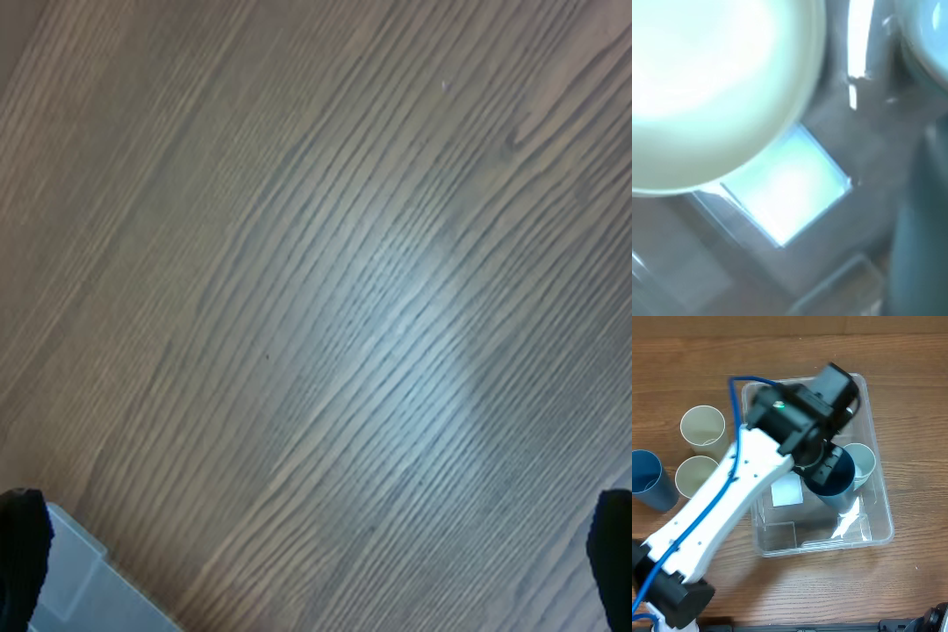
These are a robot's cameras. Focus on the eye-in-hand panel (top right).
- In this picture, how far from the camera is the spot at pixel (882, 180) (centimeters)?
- The depth of the spot at pixel (882, 180) is 31.0 centimeters.
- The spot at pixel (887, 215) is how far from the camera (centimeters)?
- The spot at pixel (887, 215) has a depth from the camera of 31.3 centimeters.
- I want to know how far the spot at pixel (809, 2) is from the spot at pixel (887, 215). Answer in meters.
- The spot at pixel (887, 215) lies at a distance from the spot at pixel (809, 2) of about 0.160 meters.
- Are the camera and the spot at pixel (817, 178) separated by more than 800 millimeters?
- no
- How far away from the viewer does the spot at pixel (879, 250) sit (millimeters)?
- The camera is separated from the spot at pixel (879, 250) by 318 millimeters.
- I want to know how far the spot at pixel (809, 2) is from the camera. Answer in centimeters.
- The distance from the camera to the spot at pixel (809, 2) is 22.6 centimeters.
